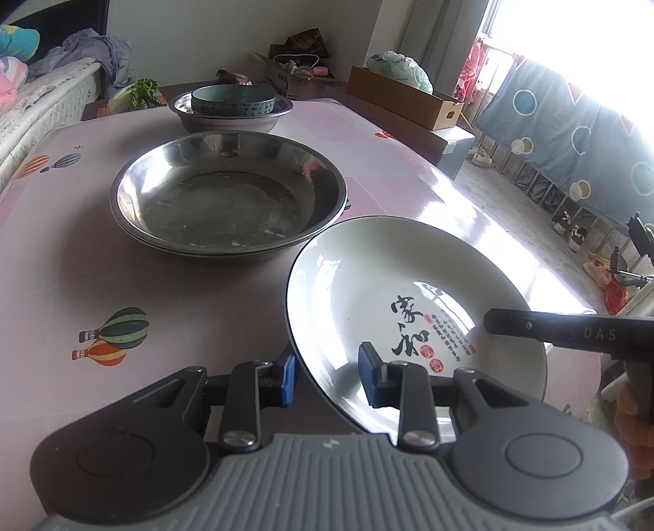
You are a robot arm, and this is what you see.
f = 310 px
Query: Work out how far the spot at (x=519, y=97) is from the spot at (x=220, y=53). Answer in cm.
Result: Around 215.7 cm, point to point.
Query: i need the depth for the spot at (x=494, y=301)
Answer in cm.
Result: It's roughly 20.7 cm from the lens.
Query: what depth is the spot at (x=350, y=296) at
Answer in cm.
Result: Approximately 19.7 cm.
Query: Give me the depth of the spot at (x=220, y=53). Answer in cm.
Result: Approximately 136.8 cm.
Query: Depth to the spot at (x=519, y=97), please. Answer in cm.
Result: The depth is 170.6 cm.
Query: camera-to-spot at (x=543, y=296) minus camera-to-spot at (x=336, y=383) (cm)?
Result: 13.0 cm more distance.
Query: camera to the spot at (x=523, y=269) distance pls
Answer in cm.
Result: Roughly 30.1 cm from the viewpoint.
